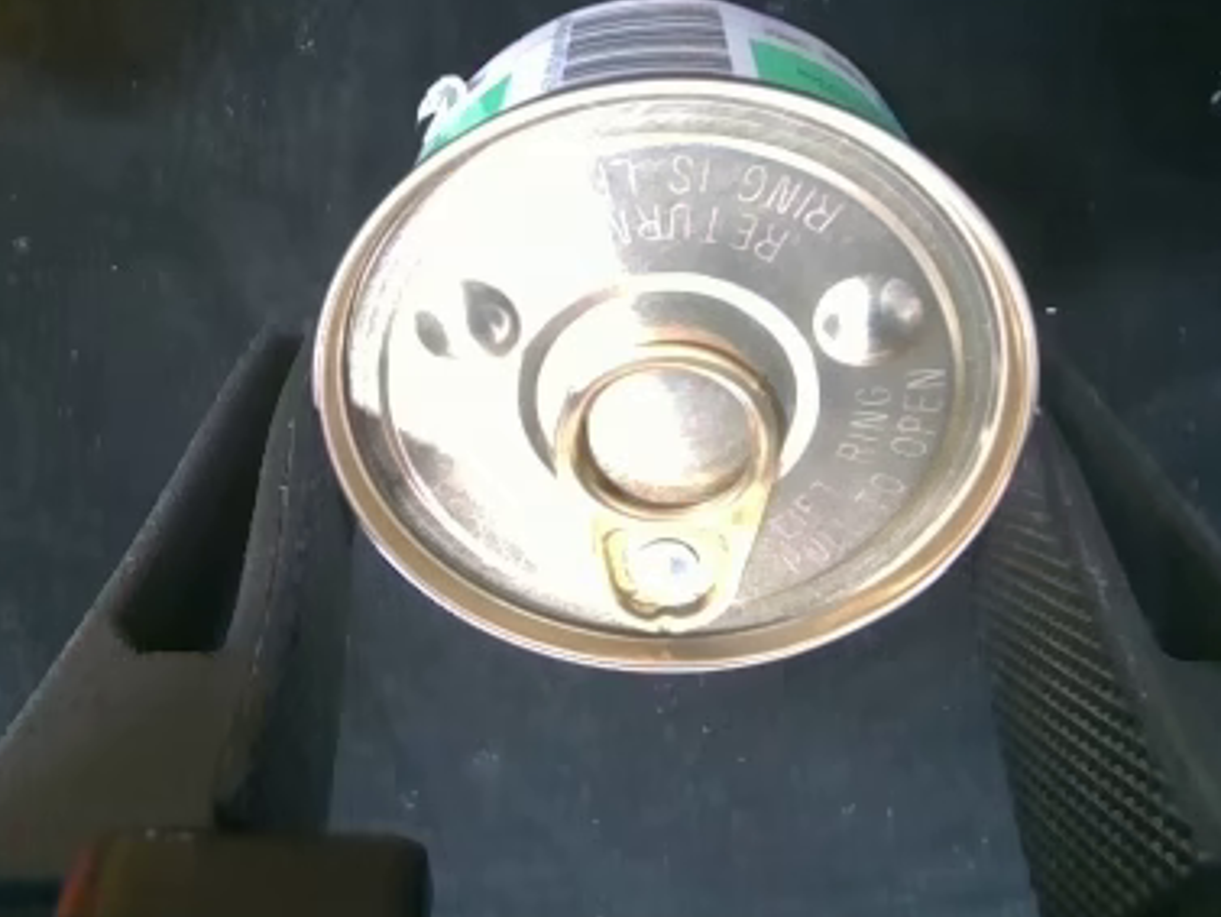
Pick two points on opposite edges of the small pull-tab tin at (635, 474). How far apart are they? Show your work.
Real span ≈ 2.2 cm
Endpoints: (553, 447), (762, 516)
Apparent span = √((762 - 553)² + (516 - 447)²) = 220 px
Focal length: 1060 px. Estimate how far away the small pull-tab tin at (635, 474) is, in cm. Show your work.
Distance = focal length × real span / apparent span = 1060 × 2.2 / 220 = 10.6 cm
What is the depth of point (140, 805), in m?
0.074
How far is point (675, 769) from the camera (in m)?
0.175
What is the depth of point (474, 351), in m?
0.101
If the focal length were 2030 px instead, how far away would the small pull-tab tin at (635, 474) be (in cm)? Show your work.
Distance = focal length × real span / apparent span = 2030 × 2.2 / 220 = 20.3 cm
